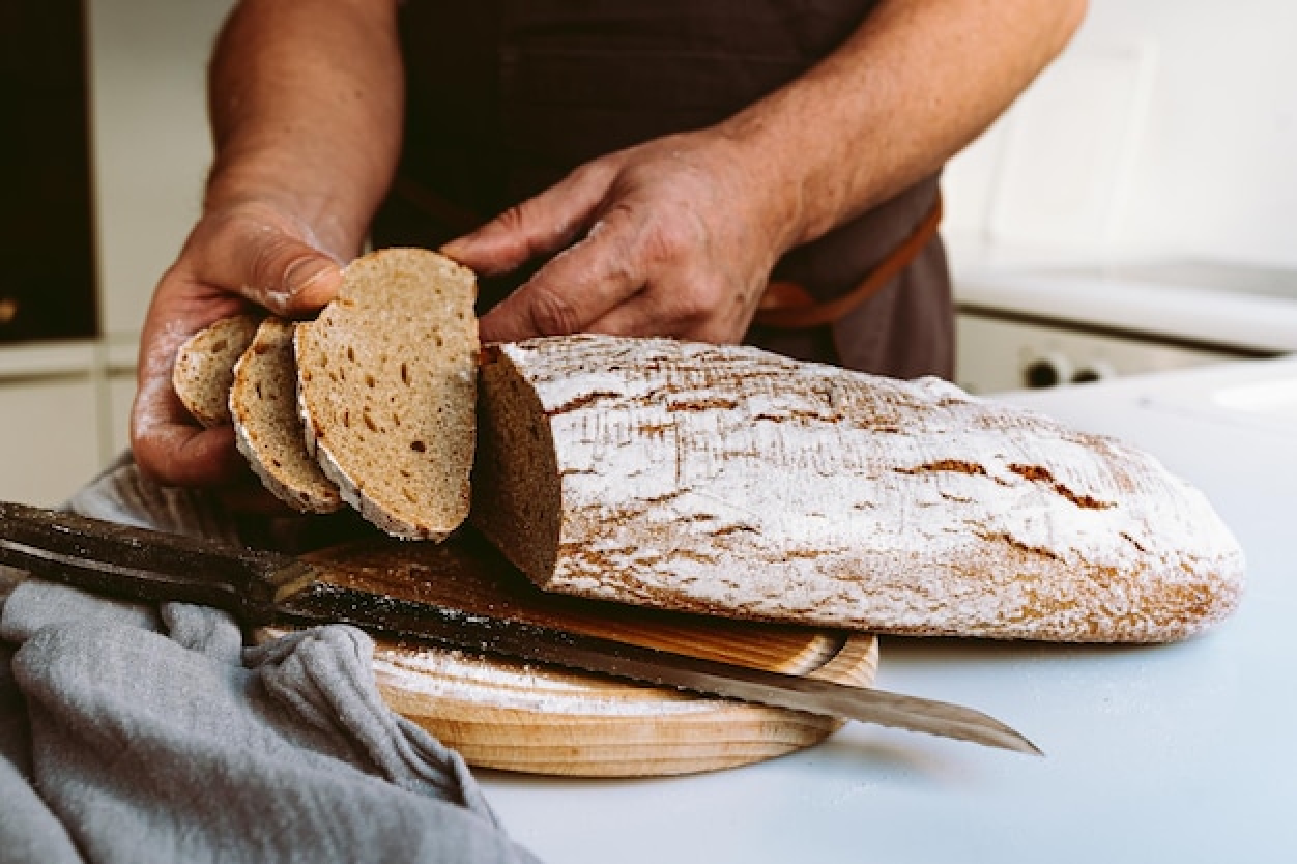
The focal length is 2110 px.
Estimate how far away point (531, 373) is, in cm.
87.5
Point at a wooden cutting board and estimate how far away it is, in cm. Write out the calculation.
Pixel: (583, 701)
Endpoints: (272, 630), (840, 722)
Apparent span = √((840 − 272)² + (722 − 630)²) = 575 px
Real span ≈ 21.0 cm
Distance = focal length × real span / apparent span = 2110 × 21.0 / 575 = 77.1 cm
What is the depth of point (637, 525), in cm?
83.3
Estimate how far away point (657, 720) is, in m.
0.752
